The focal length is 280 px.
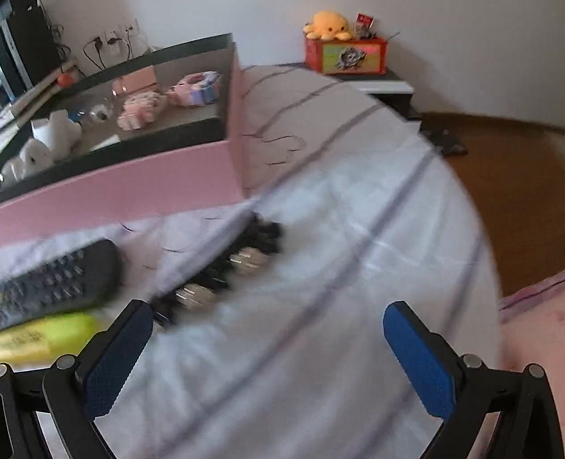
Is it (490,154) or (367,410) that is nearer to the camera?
(367,410)

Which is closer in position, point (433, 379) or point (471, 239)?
point (433, 379)

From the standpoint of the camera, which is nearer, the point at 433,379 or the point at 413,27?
the point at 433,379

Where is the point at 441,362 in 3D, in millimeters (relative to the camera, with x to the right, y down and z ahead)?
(48, 39, 65)

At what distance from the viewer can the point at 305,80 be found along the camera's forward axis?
0.271m

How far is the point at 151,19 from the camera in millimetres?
837

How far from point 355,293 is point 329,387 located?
0.045m

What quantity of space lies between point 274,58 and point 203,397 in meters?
1.319

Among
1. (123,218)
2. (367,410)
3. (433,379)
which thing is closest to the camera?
(433,379)

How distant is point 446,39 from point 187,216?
161.7 cm

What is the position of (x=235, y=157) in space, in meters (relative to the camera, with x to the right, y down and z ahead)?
(-0.027, -0.042, 0.156)

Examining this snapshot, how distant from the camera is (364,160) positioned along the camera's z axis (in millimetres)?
182

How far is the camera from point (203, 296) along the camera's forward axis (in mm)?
121

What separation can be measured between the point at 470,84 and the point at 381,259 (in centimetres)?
179.3

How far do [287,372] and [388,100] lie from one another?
3.628 ft

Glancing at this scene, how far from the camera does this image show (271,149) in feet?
0.646

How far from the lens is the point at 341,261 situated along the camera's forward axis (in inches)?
5.38

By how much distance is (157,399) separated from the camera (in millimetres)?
99

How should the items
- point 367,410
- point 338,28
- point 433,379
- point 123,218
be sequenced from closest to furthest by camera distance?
point 433,379
point 367,410
point 123,218
point 338,28

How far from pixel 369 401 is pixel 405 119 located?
1.155 m

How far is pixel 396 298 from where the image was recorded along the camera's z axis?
12.1cm

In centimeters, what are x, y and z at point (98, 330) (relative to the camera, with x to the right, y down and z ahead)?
(-9.6, 5.5, 11.6)

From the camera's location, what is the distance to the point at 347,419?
3.54 inches
